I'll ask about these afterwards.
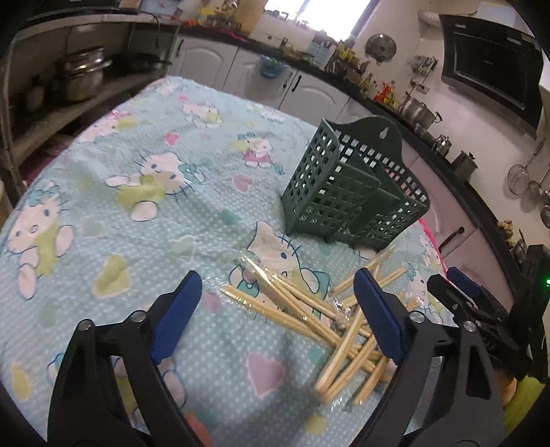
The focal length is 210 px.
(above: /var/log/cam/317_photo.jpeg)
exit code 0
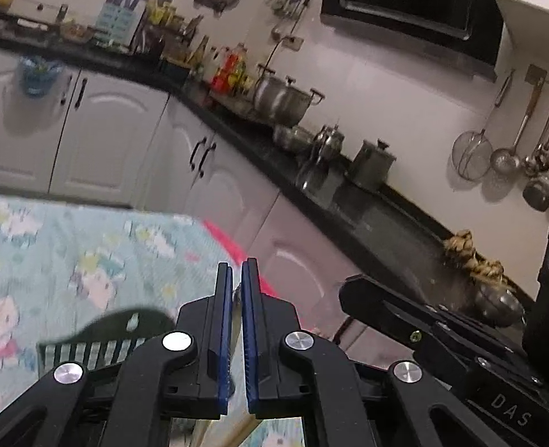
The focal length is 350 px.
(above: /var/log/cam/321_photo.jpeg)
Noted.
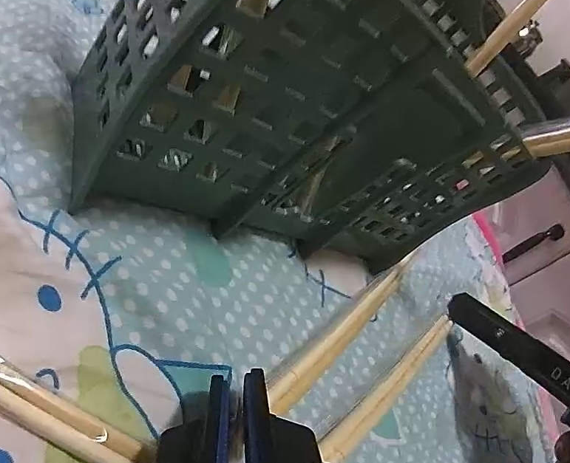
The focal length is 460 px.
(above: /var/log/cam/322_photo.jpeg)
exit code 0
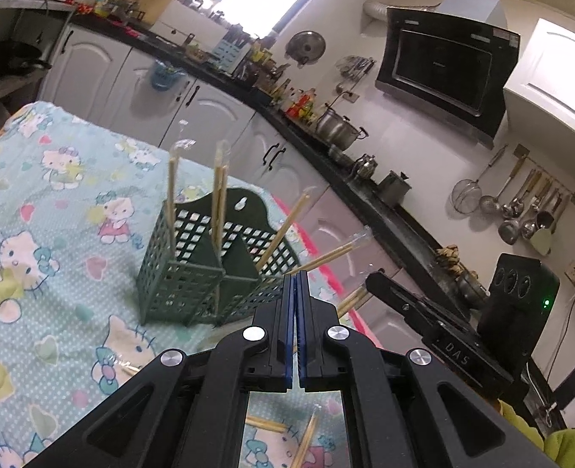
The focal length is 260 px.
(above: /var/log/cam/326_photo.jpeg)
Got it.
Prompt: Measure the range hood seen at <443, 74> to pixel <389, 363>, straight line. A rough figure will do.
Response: Around 143 cm.

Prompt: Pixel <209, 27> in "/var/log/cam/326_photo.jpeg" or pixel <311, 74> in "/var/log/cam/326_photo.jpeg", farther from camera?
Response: Pixel <311, 74> in "/var/log/cam/326_photo.jpeg".

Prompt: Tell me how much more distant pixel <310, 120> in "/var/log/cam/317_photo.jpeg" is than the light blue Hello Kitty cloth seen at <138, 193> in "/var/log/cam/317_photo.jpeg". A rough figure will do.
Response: Around 117 cm.

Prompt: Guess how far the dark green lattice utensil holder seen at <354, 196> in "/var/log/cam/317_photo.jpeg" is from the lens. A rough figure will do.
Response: Around 21 cm.

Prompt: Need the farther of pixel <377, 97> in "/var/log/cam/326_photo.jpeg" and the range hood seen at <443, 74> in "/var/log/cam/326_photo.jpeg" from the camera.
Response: Pixel <377, 97> in "/var/log/cam/326_photo.jpeg".

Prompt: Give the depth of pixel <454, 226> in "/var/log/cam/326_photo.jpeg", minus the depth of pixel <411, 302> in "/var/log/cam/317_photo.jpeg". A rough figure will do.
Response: 76 cm.

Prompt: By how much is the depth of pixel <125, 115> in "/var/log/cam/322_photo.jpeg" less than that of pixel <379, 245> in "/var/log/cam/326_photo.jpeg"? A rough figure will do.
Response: 57 cm.

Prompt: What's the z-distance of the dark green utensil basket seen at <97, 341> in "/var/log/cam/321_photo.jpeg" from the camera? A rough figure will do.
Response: Around 26 cm.

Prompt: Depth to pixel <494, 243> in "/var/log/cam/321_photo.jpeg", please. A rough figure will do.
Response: Around 95 cm.

